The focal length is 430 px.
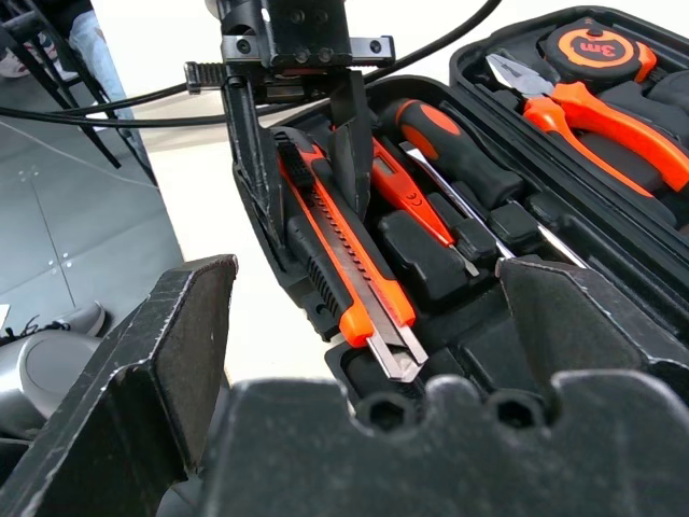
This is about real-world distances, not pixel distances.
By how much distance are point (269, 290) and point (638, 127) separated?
20.2 centimetres

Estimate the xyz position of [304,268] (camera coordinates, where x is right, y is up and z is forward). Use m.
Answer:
(-0.016, -0.005, 0.185)

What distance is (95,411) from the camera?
5.3cm

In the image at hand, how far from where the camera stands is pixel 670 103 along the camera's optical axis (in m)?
0.227

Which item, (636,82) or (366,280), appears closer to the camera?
(366,280)

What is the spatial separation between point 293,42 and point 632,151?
180 mm

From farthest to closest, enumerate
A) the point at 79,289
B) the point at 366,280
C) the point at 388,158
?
1. the point at 79,289
2. the point at 388,158
3. the point at 366,280

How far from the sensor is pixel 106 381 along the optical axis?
0.056 m

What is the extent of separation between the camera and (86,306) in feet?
3.365

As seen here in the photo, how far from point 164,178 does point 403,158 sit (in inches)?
5.81

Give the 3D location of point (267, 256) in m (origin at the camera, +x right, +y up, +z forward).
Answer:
(-0.034, 0.000, 0.196)

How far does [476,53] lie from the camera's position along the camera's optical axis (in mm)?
271

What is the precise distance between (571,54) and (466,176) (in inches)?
4.52

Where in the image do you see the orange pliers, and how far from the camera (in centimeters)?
(603,120), 22.4 centimeters

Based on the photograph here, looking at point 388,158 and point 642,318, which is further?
point 388,158

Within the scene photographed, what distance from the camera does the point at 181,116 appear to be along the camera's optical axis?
300 millimetres

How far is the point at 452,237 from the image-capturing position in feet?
0.657

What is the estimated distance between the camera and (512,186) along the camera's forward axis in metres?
0.207
